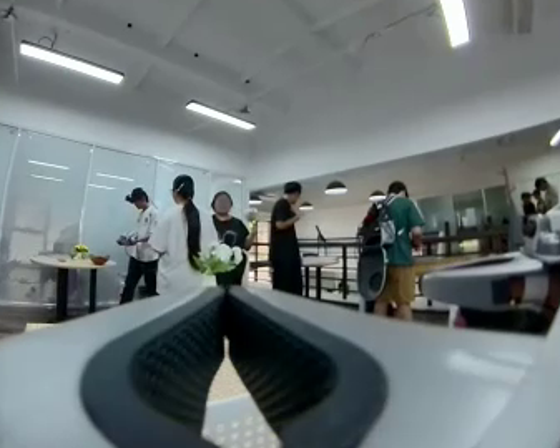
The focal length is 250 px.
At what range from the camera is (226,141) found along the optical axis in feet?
15.208

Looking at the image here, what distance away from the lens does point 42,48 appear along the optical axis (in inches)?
50.62

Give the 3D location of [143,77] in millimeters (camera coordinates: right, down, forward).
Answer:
(-2013, -2194, 2957)

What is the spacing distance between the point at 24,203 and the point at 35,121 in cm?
112.0

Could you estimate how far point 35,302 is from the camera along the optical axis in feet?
7.481

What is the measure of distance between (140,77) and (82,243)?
2629mm

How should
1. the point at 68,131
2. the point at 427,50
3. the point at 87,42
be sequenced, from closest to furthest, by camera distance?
the point at 87,42 < the point at 68,131 < the point at 427,50

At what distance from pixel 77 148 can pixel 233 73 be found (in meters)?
2.677

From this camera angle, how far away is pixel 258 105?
4126mm

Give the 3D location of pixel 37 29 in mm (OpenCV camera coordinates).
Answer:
(-2880, -2267, 1497)

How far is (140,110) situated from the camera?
3.247m

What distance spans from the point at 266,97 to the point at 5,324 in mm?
4871

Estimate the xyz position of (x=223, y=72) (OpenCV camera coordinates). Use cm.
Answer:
(-79.7, -233.3, 331.9)

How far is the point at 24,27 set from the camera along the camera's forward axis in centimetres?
138.3

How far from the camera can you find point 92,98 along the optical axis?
2.639m

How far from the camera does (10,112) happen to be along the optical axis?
179.5 cm

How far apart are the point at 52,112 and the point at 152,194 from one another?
193.1 cm

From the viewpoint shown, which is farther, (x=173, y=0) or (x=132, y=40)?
(x=132, y=40)

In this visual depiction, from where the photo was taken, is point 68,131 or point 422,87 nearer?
point 68,131

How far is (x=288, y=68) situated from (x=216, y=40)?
1285mm

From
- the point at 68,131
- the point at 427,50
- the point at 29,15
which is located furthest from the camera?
the point at 427,50

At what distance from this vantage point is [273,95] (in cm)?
418.0

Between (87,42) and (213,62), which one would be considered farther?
(213,62)
